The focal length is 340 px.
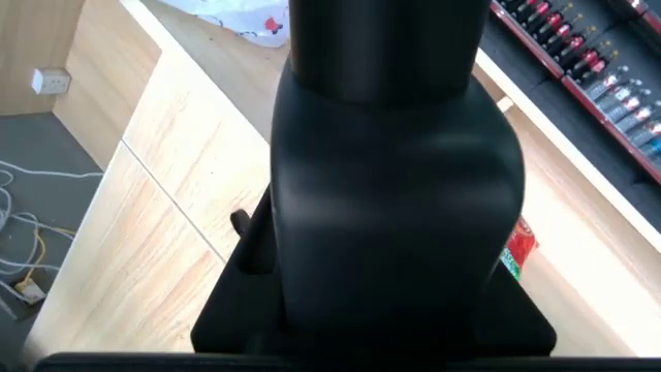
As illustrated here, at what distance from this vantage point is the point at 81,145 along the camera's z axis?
3.725ft

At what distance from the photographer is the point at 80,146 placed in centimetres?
113.9

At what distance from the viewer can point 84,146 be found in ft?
3.717

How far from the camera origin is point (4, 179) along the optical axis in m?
0.948
